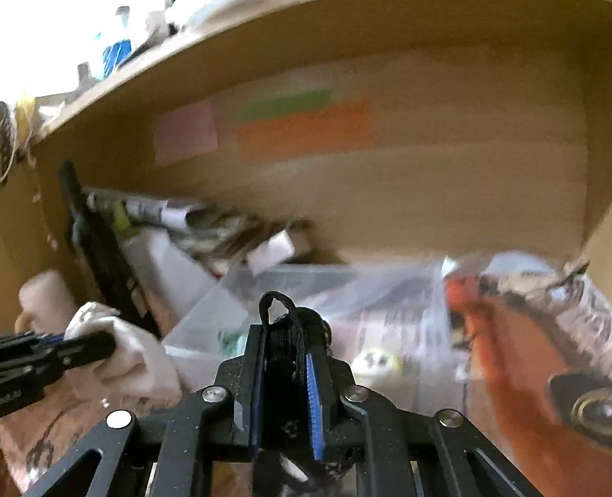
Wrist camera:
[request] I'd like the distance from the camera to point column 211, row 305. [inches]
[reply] about 13.2 inches
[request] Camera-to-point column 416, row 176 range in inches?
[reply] about 15.0 inches
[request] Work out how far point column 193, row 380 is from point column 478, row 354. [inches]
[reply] about 11.8 inches
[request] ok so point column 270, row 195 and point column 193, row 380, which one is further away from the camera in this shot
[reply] point column 270, row 195
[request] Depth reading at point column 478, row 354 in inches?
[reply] about 10.9 inches
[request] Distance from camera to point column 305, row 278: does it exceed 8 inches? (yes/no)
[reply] yes
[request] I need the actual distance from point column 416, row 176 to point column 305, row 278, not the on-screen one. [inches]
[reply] about 7.8 inches
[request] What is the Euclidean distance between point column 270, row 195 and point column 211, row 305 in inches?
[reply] about 8.0 inches
